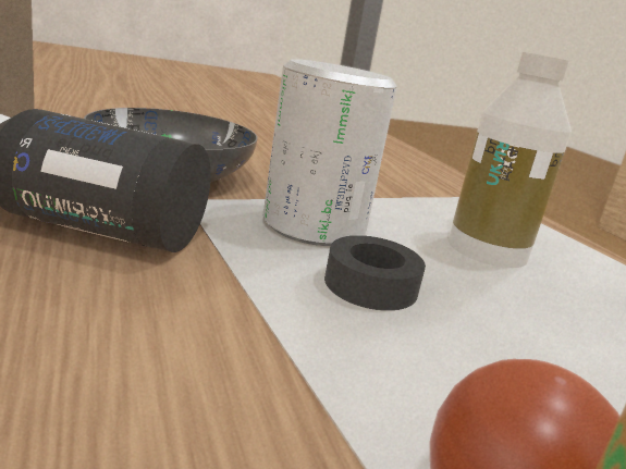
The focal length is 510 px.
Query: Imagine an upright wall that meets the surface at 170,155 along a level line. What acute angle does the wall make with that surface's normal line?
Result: about 27°
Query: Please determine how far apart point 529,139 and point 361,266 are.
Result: about 14.3 centimeters
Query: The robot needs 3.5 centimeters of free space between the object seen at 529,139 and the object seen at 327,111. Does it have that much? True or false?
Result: true
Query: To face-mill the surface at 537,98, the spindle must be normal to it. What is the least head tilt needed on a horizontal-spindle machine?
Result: about 32°
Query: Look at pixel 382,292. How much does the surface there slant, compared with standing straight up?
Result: about 0°
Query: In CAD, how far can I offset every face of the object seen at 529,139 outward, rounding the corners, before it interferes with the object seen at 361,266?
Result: about 7.1 centimeters
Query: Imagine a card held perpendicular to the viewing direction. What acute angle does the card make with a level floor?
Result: about 67°
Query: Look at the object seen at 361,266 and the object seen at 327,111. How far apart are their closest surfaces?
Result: about 2.1 centimeters
